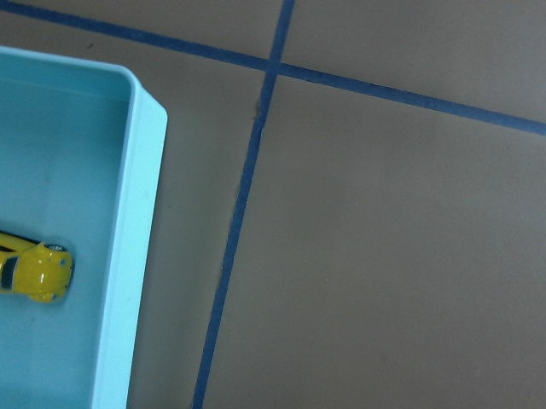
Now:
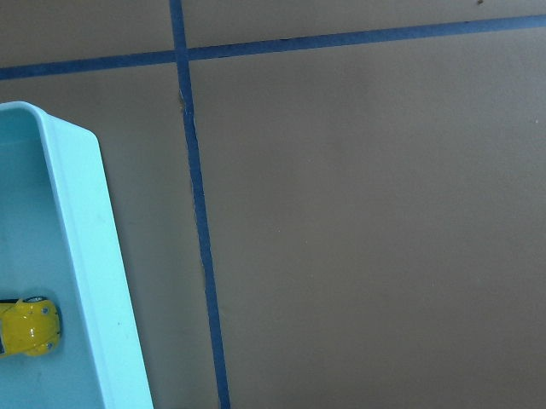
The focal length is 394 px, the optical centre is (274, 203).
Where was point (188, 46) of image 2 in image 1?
[281, 60]
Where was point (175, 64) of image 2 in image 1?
[264, 73]
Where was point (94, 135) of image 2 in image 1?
[166, 113]
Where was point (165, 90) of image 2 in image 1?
[246, 94]
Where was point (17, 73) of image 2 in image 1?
[115, 32]
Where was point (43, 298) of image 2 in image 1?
[63, 249]
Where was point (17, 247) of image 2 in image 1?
[56, 192]
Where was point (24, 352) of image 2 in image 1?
[28, 294]
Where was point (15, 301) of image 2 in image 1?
[37, 242]
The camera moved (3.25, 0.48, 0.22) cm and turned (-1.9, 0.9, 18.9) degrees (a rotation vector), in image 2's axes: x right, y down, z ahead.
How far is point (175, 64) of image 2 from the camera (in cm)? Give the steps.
In image 1: (264, 73)
Lens distortion: small
With the camera's turn undone = (264, 73) rotated by (1.9, -0.9, -18.9) degrees = (214, 70)
Shift in x = 214 − 175 = 39 px
Pixels from centre = 214 − 274 = -60 px
Depth = (focal length × move right − pixels from centre × move ahead) / shift = (394 × 3.25 − (-60) × 0.22) / 39 = (1280.5 − (-13.2)) / 39 = 1293.7 / 39 = 33.2 cm
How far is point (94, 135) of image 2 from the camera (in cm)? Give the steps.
In image 1: (166, 113)
Lens distortion: small
With the camera's turn undone = (166, 113) rotated by (1.9, -0.9, -18.9) degrees = (133, 140)
Shift in x = 133 − 94 = 39 px
Pixels from centre = 133 − 274 = -141 px
Depth = (focal length × move right − pixels from centre × move ahead) / shift = (394 × 3.25 − (-141) × 0.22) / 39 = (1280.5 − (-31.02)) / 39 = 1311.52 / 39 = 33.6 cm
